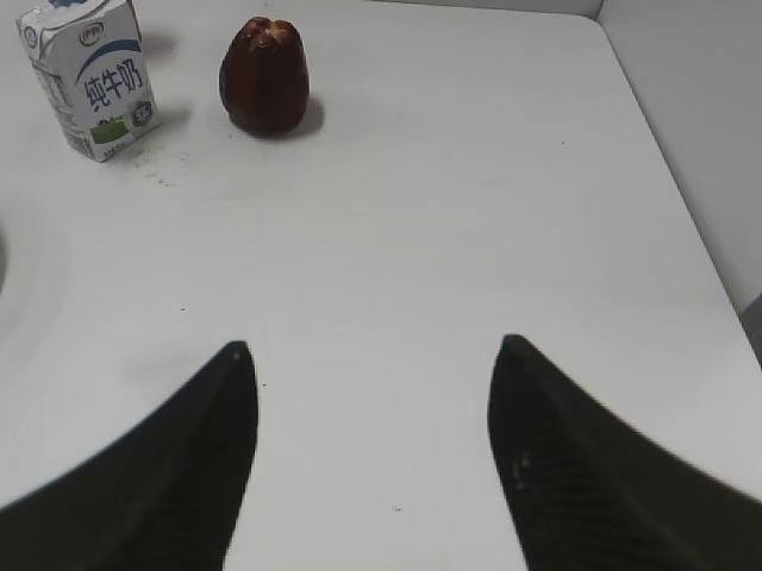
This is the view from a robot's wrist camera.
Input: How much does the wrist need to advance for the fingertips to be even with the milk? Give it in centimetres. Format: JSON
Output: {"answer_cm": 35.0}
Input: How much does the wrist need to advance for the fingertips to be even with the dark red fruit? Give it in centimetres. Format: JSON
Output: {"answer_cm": 37.9}
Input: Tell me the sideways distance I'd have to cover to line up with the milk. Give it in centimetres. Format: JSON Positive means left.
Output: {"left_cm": 20.2}
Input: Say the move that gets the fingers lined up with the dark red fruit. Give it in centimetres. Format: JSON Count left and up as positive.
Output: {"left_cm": 8.2, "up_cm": 1.9}
